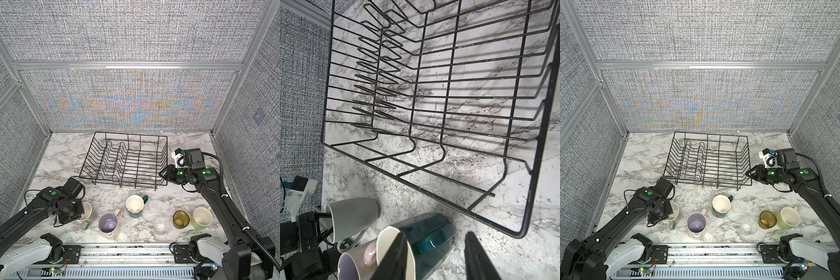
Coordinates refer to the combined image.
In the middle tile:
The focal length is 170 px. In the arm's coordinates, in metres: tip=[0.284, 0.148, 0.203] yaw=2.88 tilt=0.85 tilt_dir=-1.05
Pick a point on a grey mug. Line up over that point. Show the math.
Grey mug: at (354, 218)
Going straight down, the gripper lands at: (515, 192)
Offset right in the image ≈ -0.331 m
Offset up in the image ≈ -0.078 m
Image right, in the arm's axes = (cos(yaw), sin(yaw)) = (cos(2.88), sin(2.88)) = (-0.966, 0.259)
Image up, in the arm's axes = (-sin(yaw), cos(yaw)) = (-0.259, -0.966)
Move = offset right × image right + offset up × image up = -0.331 × (-0.966, 0.259) + (-0.078) × (-0.259, -0.966) = (0.340, -0.010) m
New position = tip + move = (0.284, 0.148) + (0.340, -0.010) = (0.624, 0.138) m
Length of the move = √(0.340² + (-0.010)²) = 0.340 m
Lined up before the move (within 0.02 m)? 0.340 ≥ 0.02, so no
